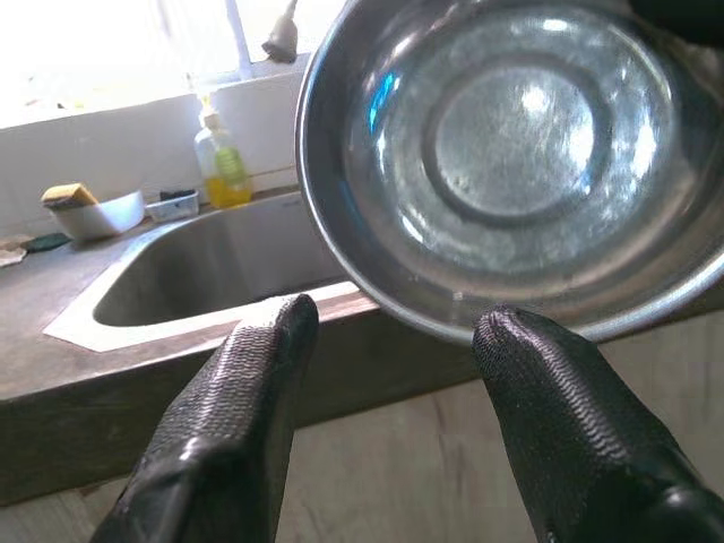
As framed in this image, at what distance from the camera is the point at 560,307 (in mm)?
161

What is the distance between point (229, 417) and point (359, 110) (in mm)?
153

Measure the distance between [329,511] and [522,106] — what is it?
0.370 m

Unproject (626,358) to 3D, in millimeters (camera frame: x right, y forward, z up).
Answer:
(230, 399, -78)

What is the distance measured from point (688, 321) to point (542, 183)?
31.0 cm

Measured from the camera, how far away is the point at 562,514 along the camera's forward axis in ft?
0.212

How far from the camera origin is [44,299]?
1.602 feet

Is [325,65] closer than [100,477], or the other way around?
[325,65]

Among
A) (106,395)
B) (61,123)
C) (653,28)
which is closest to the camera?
(653,28)

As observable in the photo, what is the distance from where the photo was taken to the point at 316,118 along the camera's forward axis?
0.176 meters

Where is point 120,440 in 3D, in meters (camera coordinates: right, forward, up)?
(-0.172, 0.324, -0.122)

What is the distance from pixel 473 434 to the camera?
40.0 centimetres

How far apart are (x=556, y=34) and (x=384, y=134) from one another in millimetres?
73

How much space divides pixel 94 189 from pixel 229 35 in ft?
1.180

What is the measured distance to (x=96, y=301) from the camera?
0.452m

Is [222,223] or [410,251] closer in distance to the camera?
[410,251]

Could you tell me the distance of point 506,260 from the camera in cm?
18.0

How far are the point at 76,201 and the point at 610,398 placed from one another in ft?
2.544

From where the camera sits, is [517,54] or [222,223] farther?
[222,223]

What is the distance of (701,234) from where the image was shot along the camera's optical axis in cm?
14.5

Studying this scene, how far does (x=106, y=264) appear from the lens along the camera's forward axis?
1.896 feet

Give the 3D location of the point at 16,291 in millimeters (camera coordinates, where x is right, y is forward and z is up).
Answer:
(-408, 537, -26)

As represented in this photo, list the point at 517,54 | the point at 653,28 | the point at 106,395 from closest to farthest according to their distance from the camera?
the point at 653,28 < the point at 517,54 < the point at 106,395
